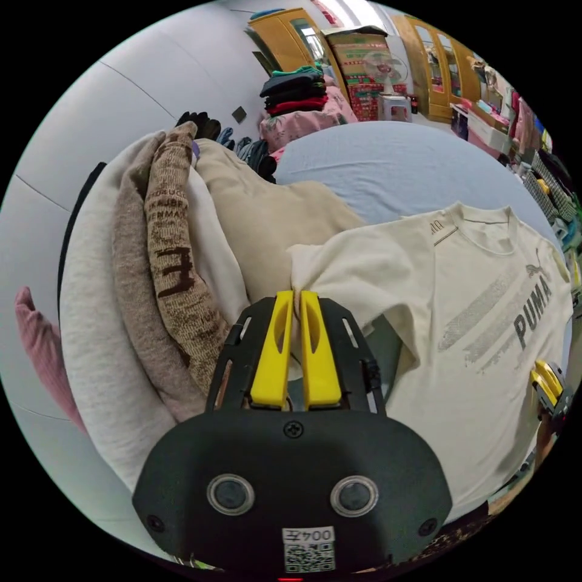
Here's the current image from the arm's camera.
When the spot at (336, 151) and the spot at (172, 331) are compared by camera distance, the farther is the spot at (336, 151).
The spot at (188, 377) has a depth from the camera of 13.1cm.
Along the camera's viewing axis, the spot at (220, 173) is 19.9cm out.
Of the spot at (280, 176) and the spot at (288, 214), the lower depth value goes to the spot at (288, 214).
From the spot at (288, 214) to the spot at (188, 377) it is 35.6cm.
